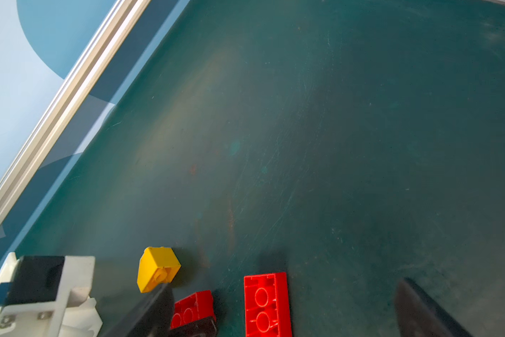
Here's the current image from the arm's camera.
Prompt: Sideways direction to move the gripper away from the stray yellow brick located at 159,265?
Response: Right

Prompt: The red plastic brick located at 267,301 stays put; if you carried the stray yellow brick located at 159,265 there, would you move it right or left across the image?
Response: Right

